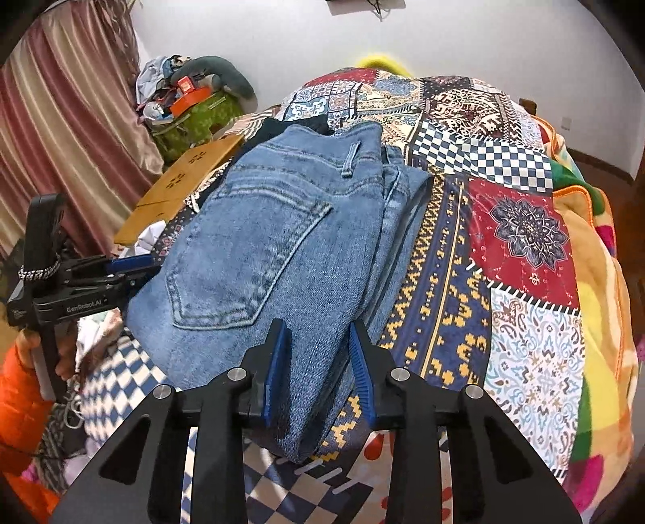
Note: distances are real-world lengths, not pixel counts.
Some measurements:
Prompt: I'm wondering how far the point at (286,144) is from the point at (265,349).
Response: 0.229 m

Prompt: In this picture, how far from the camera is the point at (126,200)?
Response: 1.253 m

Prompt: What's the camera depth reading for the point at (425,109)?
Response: 0.436 m

